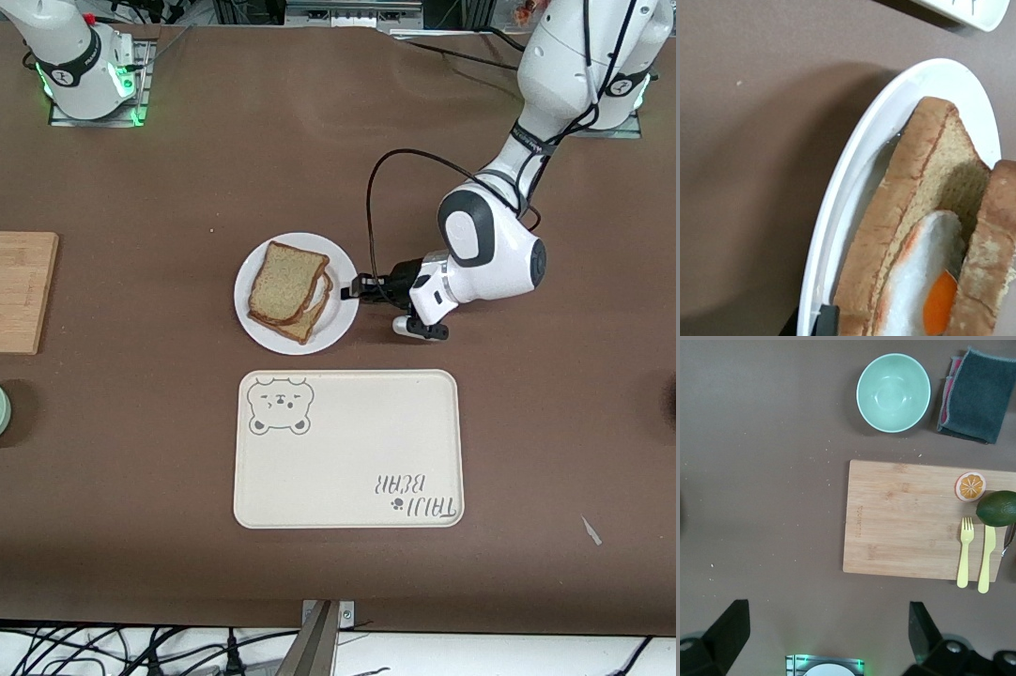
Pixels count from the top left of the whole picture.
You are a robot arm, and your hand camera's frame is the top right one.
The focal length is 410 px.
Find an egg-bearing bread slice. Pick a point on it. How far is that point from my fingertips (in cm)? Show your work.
Where the fingertips would meet: at (811, 329), depth ≈ 16.4 cm
Egg-bearing bread slice: at (997, 267), depth ≈ 17.1 cm
Ahead = object depth − fingertip depth = 17.1 − 16.4 = 0.7 cm
Right of the fingertips ≈ 7.8 cm
Down from the fingertips ≈ -2.4 cm
Total distance = √(ahead² + right² + down²) = √(0.7² + 7.8² + (-2.4)²) = 8.2 cm
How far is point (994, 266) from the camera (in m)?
0.171
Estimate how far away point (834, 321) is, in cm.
14.7
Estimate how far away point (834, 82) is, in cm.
17.7
